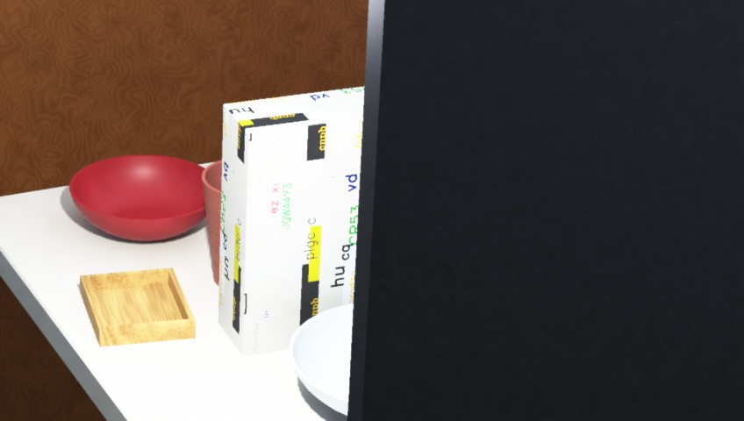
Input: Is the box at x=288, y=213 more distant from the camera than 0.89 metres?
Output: yes
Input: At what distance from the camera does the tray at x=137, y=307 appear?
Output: 2.21 metres
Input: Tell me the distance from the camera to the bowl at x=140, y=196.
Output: 2.39 metres
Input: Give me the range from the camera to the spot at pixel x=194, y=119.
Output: 2.74 metres
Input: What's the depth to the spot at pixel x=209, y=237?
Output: 2.24 metres
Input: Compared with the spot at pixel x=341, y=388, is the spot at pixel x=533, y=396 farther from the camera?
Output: no
